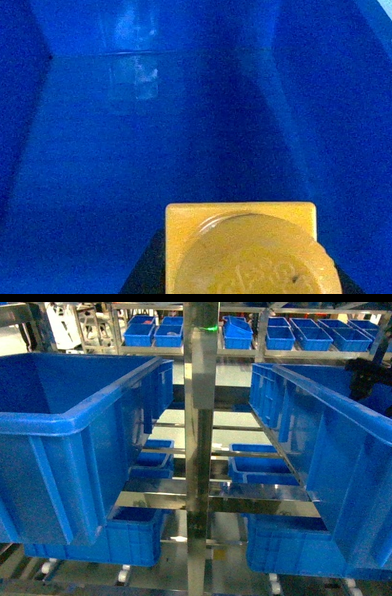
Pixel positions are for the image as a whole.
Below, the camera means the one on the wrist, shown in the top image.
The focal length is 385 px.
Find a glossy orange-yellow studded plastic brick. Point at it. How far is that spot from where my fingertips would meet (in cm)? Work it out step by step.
Where the fingertips would meet: pixel (228, 246), depth ≈ 10.0 cm
Glossy orange-yellow studded plastic brick: pixel (246, 287), depth ≈ 6.3 cm
Forward = object depth - fingertip depth = 6.3 - 10.0 = -3.7 cm
Right of the fingertips ≈ 0.0 cm
Down from the fingertips ≈ -0.2 cm
Straight-line distance = √(forward² + right² + down²) = √((-3.7)² + 0.0² + (-0.2)²) = 3.7 cm
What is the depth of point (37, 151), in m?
0.411
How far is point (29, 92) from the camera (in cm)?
44.5
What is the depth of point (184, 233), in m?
0.076
